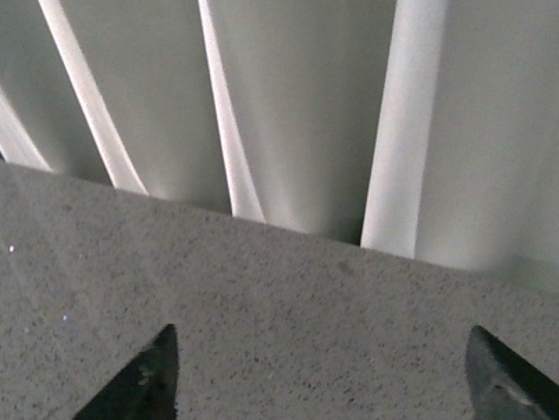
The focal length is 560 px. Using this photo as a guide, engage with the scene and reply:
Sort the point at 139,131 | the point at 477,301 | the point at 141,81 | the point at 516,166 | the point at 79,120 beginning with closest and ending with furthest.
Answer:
1. the point at 516,166
2. the point at 477,301
3. the point at 141,81
4. the point at 139,131
5. the point at 79,120

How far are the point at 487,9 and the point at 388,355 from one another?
9.02 inches

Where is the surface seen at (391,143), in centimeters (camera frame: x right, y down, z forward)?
(7.3, -4.3, 36.5)

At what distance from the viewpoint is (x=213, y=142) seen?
47.6 cm

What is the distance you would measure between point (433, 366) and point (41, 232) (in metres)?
0.360

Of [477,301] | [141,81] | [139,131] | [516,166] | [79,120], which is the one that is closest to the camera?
[516,166]

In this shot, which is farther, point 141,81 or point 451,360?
point 141,81

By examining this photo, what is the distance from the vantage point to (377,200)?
0.414 metres

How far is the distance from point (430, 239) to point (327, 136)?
11.0 centimetres

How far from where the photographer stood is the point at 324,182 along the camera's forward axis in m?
0.446

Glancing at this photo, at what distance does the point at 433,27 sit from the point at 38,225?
1.294ft

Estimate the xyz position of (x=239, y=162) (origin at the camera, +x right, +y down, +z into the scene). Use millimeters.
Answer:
(-31, -38, 438)

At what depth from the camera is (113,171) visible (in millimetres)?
523

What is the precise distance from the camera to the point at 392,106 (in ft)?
1.121

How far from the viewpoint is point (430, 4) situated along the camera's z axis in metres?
0.282

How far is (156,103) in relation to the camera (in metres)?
0.455

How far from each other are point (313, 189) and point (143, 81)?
161 mm

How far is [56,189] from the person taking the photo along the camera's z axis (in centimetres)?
54.8

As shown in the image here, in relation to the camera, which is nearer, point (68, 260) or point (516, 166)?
point (516, 166)

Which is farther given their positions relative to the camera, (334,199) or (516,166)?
(334,199)

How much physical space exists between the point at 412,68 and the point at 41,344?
0.331m

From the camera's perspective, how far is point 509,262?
432mm

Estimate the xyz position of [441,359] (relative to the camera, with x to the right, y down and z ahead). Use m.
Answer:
(0.110, 0.102, 0.379)
